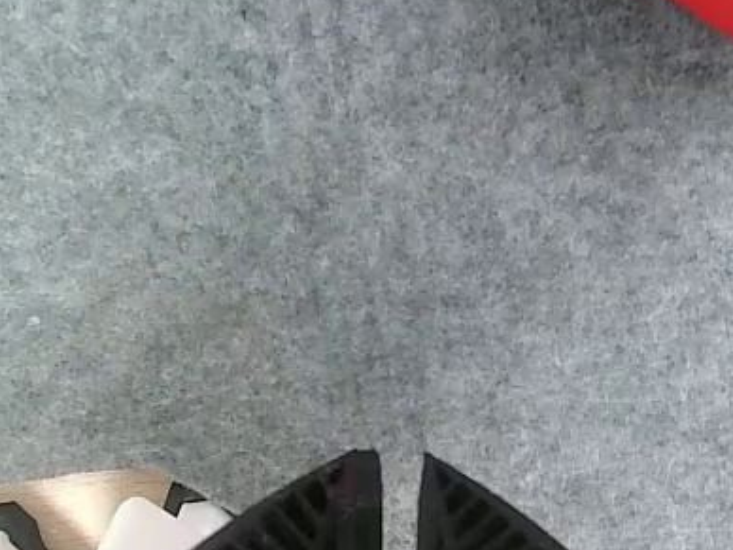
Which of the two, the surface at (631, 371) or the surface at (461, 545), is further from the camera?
the surface at (631, 371)
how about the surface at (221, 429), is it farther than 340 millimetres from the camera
no
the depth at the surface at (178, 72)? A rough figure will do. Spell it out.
one hundred ninety-nine millimetres
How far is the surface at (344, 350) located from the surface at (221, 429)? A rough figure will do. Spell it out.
thirty-eight millimetres
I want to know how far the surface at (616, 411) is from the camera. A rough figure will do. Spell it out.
two hundred seventeen millimetres
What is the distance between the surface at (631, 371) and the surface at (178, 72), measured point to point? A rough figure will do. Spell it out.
one hundred thirty-two millimetres
